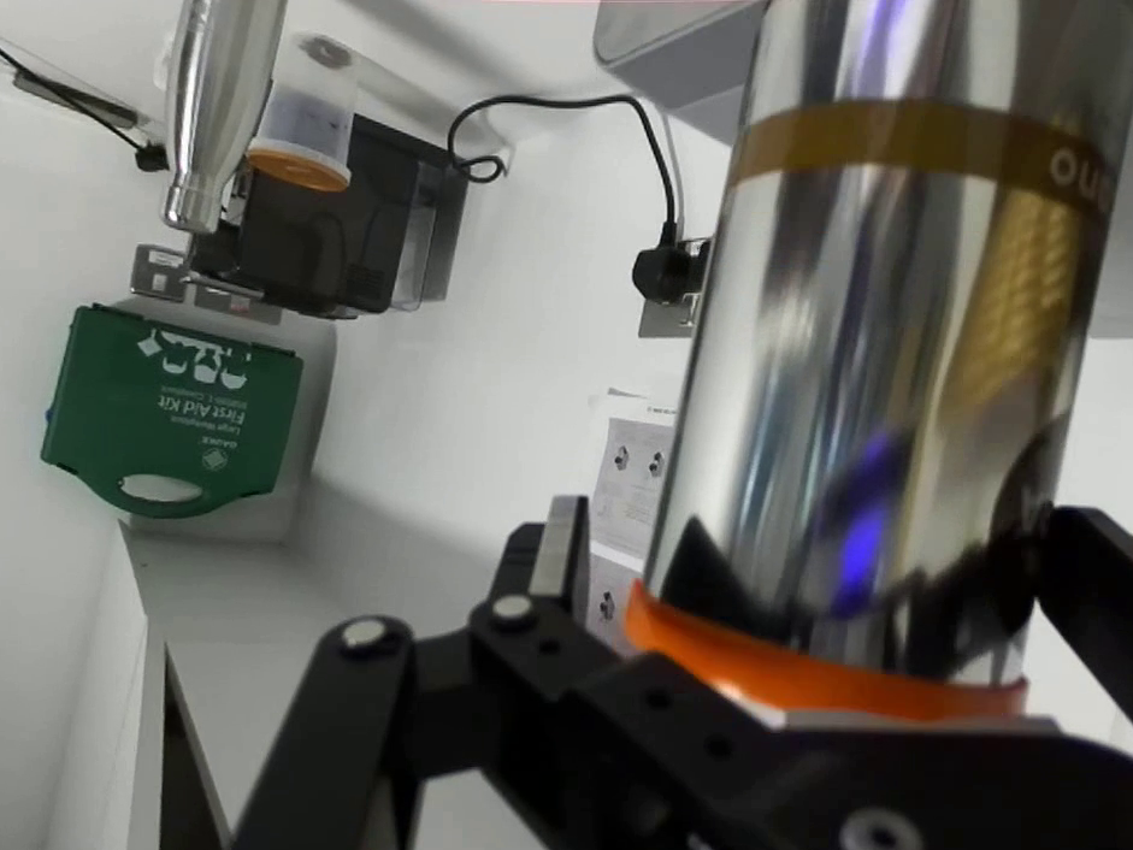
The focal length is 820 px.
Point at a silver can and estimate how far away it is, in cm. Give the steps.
Location: (910, 236)
Endpoints: (709, 274), (1082, 349)
Apparent span = sqrt((1082 - 709)**2 + (349 - 274)**2) = 380 px
True span ~ 6.4 cm
Depth = focal length * true span / apparent span = 820 * 6.4 / 380 = 13.8 cm
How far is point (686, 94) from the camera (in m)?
0.22
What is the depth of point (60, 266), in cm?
139.4
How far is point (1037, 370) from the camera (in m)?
0.13
